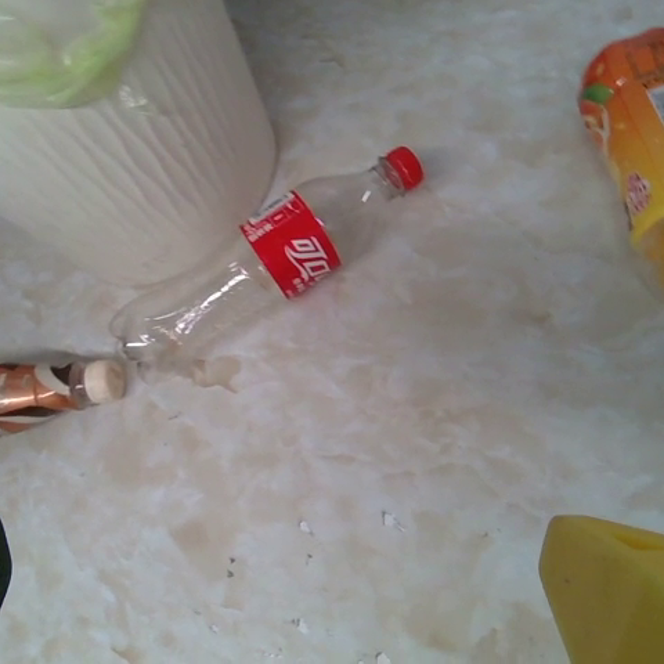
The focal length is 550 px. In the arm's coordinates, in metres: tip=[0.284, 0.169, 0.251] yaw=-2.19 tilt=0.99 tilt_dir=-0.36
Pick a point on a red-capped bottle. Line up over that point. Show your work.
Red-capped bottle: at (293, 249)
Where the gripper would land: (436, 597)
Error right in the image ≈ -0.056 m
Error up in the image ≈ 0.207 m
Image right, in the arm's axes = (cos(yaw), sin(yaw)) = (cos(-2.19), sin(-2.19)) = (-0.580, -0.814)
Image up, in the arm's axes = (-sin(yaw), cos(yaw)) = (0.814, -0.580)
Move = error right × image right + error up × image up = -0.056 × (-0.580, -0.814) + 0.207 × (0.814, -0.580) = (0.201, -0.074) m
Target = tip + move = (0.284, 0.169) + (0.201, -0.074) = (0.485, 0.095) m
Length of the move = √(0.201² + (-0.074)²) = 0.214 m
Lined up to begin with (within 0.02 m)? 0.214 ≥ 0.02, so no
